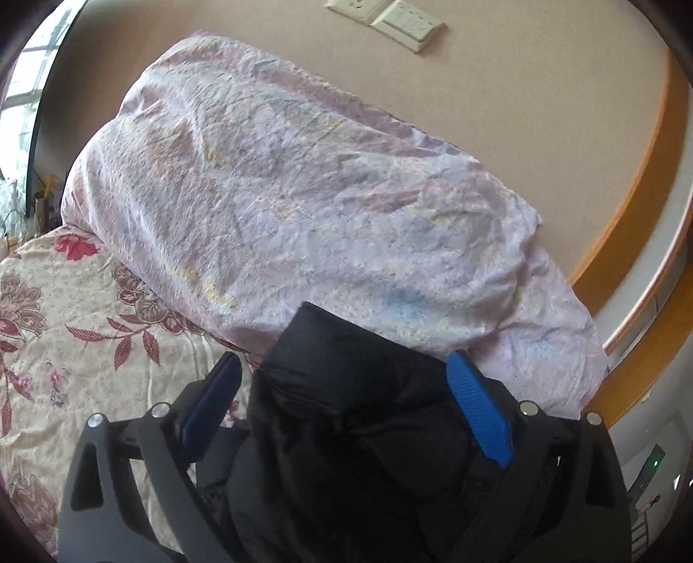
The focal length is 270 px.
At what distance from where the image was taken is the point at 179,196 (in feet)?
0.784

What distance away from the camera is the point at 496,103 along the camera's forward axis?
31.0 centimetres

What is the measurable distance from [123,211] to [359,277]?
0.284 m

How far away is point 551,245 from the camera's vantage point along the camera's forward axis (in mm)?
411

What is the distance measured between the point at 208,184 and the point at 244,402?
0.234m

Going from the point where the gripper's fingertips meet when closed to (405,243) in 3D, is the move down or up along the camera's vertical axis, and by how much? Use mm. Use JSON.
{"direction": "up", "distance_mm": 78}

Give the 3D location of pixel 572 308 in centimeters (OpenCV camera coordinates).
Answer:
(42.6, 4.7, 36.3)

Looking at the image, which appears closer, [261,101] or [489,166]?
[261,101]

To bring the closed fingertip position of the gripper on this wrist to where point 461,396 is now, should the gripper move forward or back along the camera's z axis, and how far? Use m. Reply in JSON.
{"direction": "back", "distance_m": 0.037}

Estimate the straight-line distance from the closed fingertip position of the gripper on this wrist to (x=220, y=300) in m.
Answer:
0.165

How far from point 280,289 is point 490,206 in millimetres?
289

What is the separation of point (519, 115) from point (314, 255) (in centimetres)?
41.6

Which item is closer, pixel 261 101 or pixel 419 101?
pixel 261 101

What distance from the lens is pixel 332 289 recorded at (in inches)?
10.94

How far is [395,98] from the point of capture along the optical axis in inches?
13.13

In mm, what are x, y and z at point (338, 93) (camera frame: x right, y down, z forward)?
(-9, -241, 278)

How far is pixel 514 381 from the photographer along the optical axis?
334 mm

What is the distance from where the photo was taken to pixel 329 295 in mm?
278

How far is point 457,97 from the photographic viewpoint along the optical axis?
318mm

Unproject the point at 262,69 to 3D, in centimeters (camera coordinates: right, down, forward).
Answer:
(-11.1, -28.6, 25.8)

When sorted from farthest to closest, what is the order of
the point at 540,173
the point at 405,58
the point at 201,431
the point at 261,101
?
the point at 540,173, the point at 405,58, the point at 261,101, the point at 201,431

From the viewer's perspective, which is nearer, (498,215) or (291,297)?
(291,297)

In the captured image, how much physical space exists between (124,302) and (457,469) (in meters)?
0.351

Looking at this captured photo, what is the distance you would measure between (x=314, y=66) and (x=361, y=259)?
1.056 ft

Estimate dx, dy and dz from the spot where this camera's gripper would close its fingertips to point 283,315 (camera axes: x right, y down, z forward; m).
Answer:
(-0.060, -0.004, 0.127)

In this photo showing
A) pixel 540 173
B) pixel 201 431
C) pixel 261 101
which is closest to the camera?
pixel 201 431

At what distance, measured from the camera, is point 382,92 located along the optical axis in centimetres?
33.1
